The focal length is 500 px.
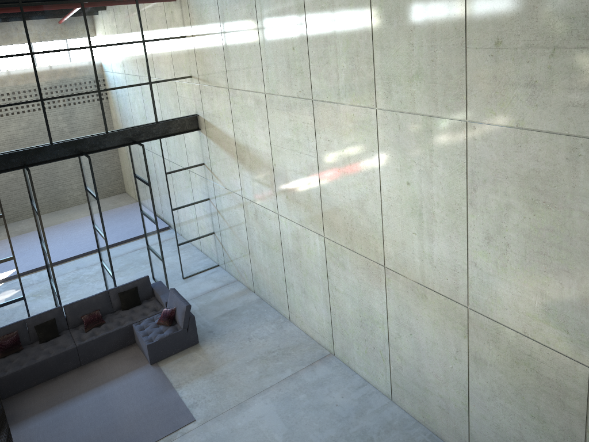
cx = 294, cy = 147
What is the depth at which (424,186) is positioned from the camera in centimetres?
617

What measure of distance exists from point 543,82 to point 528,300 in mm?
2310

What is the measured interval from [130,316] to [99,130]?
3.80 m

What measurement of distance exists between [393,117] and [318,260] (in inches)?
131

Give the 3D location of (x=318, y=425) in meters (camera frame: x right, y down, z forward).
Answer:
(0.35, 4.08, 7.42)

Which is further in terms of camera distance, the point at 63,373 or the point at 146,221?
the point at 146,221

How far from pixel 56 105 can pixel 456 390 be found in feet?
28.0

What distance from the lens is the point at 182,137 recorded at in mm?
11508

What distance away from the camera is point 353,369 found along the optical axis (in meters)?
8.45

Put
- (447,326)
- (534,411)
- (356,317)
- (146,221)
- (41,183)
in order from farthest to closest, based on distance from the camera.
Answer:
(41,183), (146,221), (356,317), (447,326), (534,411)

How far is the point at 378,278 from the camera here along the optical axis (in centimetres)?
734

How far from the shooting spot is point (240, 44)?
9189mm

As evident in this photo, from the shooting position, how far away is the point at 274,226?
9663 millimetres

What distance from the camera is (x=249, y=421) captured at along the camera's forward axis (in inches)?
300

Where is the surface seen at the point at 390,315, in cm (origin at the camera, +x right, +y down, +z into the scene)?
(139, 243, 730)

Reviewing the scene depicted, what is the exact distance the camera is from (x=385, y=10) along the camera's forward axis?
6.08 m

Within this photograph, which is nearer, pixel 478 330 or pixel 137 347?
pixel 478 330

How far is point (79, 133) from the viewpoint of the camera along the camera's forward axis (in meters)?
10.2

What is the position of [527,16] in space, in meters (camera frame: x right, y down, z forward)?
(2.14, -1.19, 4.63)

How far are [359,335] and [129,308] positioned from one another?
4.86m

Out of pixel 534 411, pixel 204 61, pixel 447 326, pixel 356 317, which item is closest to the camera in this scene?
pixel 534 411

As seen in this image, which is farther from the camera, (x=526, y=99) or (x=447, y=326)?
(x=447, y=326)

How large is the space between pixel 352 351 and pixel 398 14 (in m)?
5.51
